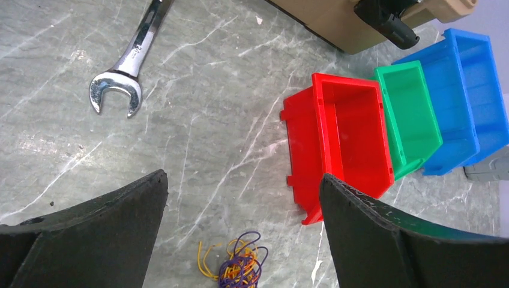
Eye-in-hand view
1. Pulling the green plastic bin near (414, 136) to centre it in the picture: is the trailing edge its right or left side?
Right
2. Of the left or right border of the picture, which does the red plastic bin near (333, 116) sit nearer to?
Right
3. Would the red plastic bin near (333, 116) be in the half of this photo touching the neighbouring image if the neighbour went on the right?
Yes
